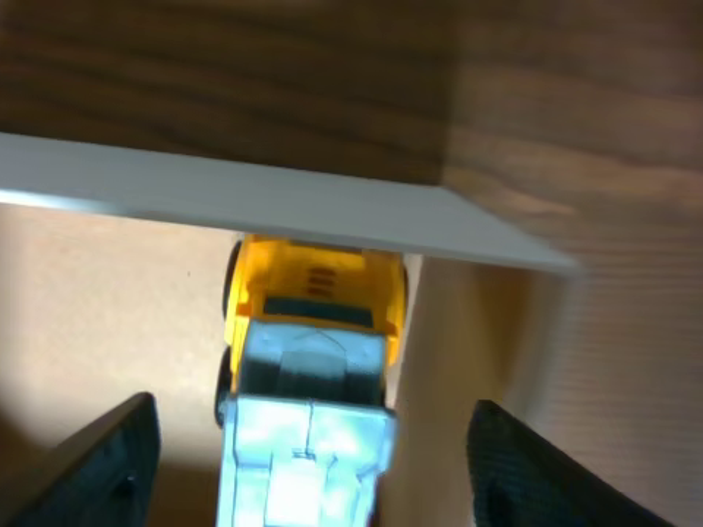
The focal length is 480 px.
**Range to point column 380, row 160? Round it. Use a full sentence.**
The camera sees point column 380, row 160 at a depth of 18 cm.

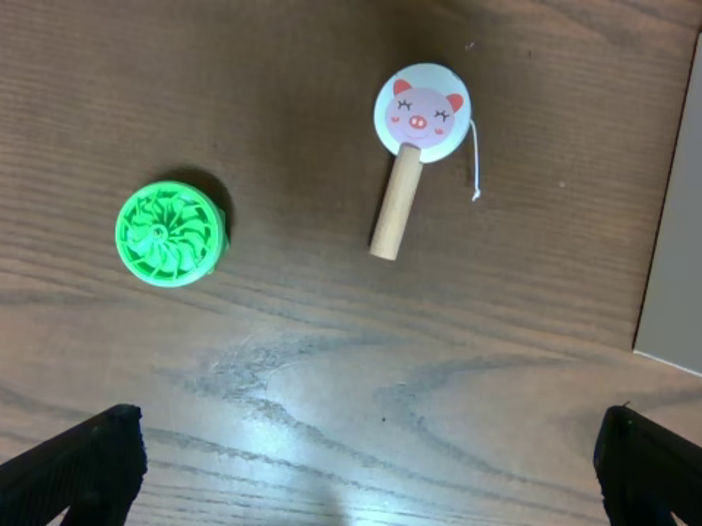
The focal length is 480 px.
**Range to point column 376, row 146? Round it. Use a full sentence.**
The camera sees point column 376, row 146 at a depth of 26 cm.

